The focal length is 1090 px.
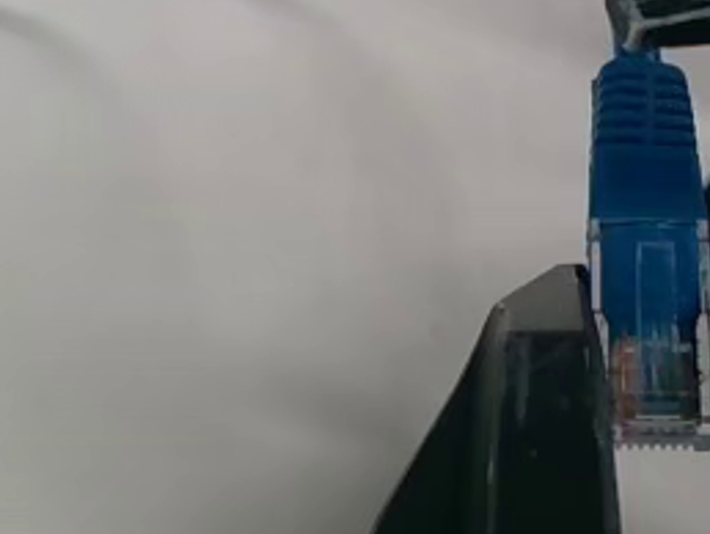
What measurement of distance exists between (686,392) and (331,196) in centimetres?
12.5

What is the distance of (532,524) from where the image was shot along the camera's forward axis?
6.4cm

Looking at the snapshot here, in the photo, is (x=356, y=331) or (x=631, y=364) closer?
(x=631, y=364)

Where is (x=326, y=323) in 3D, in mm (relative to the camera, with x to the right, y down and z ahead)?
(-4, 9, 186)

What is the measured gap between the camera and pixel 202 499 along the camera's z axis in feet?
0.535

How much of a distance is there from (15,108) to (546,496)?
0.582 feet

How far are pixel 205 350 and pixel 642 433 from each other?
0.105 metres

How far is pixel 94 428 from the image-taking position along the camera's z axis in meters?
0.171

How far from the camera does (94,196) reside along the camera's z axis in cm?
20.5

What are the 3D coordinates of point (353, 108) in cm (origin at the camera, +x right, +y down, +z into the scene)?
(0.0, -3.2, 22.4)

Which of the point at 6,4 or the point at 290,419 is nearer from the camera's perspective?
the point at 290,419

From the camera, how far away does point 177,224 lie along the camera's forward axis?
0.201 m

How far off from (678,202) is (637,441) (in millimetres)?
24

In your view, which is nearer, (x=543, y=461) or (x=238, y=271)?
(x=543, y=461)

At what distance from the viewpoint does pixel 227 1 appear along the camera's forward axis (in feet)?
0.808

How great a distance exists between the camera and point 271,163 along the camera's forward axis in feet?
0.697

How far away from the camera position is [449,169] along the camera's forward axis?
0.213m

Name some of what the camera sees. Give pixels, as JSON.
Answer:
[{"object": "cable", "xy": [645, 202]}]
